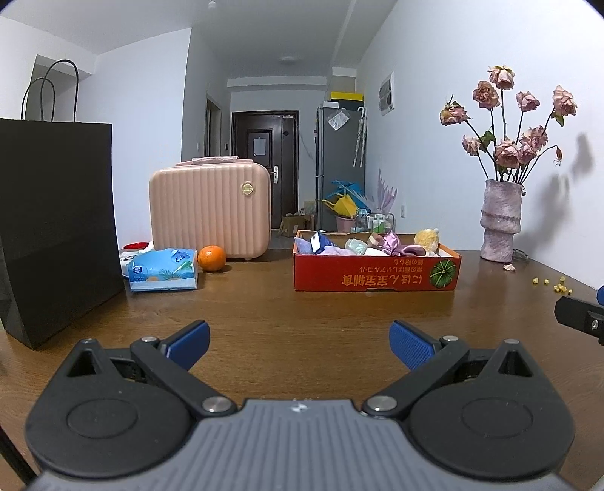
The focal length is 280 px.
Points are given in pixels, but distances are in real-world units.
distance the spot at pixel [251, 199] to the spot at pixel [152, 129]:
264.8 centimetres
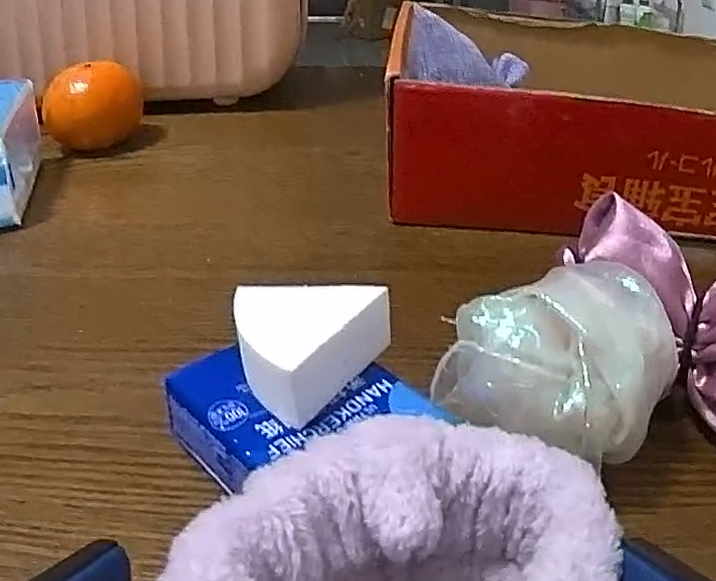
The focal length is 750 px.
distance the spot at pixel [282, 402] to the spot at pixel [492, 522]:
7.2 centimetres
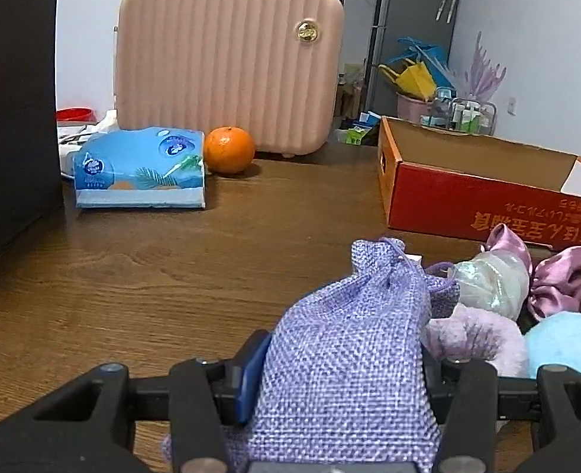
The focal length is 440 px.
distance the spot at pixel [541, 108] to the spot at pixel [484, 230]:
150.7 centimetres
